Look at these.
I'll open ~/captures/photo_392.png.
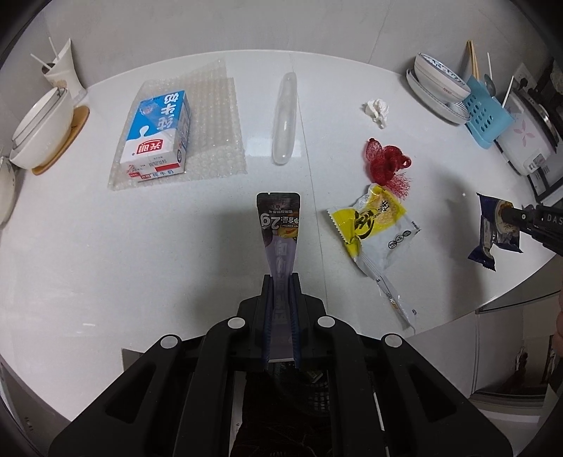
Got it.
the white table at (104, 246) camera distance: 0.181 m
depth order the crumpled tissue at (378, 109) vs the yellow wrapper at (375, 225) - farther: the crumpled tissue
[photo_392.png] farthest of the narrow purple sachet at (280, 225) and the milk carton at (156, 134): the milk carton
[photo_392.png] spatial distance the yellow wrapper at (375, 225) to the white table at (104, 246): 0.292 m
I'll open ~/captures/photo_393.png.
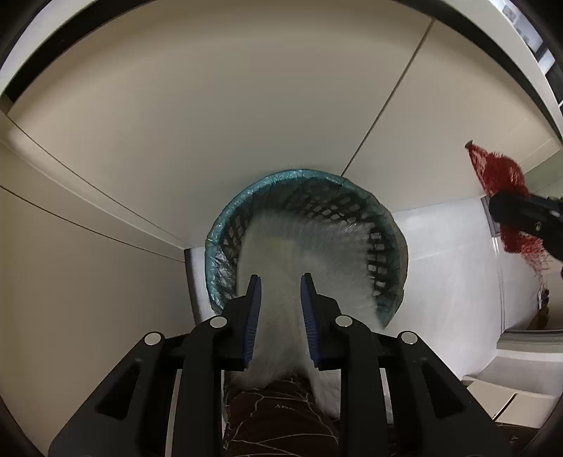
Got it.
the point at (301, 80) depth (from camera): 0.139 m
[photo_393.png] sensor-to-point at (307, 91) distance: 0.153 m
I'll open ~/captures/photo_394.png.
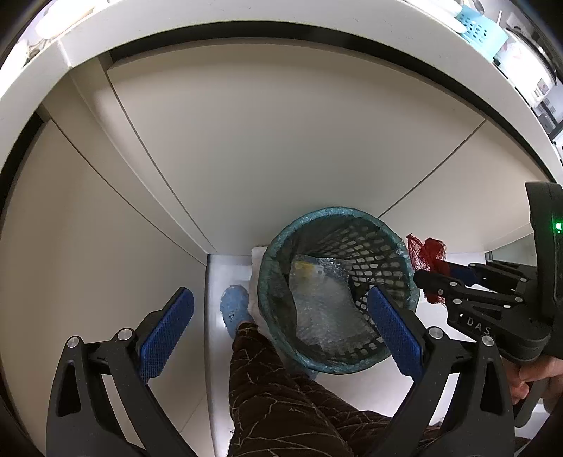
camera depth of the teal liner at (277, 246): 0.321 m
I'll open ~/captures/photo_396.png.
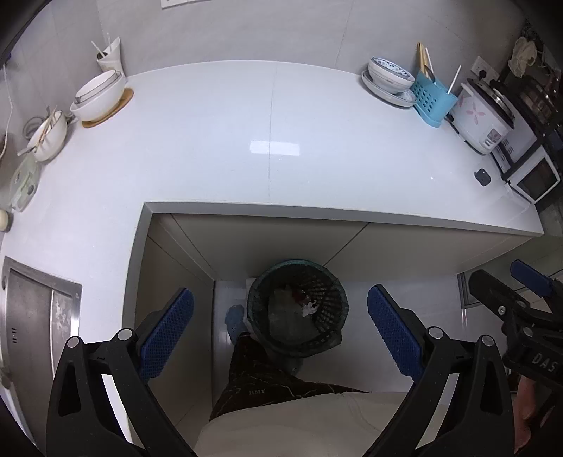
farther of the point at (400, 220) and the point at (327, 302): the point at (327, 302)
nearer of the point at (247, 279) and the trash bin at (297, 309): the trash bin at (297, 309)
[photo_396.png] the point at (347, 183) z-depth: 0.347 m
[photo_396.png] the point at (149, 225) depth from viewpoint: 0.343 m
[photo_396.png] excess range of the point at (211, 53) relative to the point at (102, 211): 0.194 m
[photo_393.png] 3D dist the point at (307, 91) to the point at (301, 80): 0.015 m
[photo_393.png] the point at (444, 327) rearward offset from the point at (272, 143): 0.301 m
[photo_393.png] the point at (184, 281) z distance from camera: 0.551 m
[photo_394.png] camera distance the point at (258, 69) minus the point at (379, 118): -0.041 m
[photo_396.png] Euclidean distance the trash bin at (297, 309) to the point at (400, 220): 0.542 m
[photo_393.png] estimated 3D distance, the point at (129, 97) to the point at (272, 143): 0.154 m
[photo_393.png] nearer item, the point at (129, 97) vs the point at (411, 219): the point at (129, 97)
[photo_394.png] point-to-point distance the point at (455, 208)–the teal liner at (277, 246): 0.381 m
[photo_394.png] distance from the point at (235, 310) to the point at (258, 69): 0.731 m
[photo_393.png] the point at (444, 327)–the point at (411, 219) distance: 0.401 m
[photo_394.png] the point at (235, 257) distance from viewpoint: 0.807 m
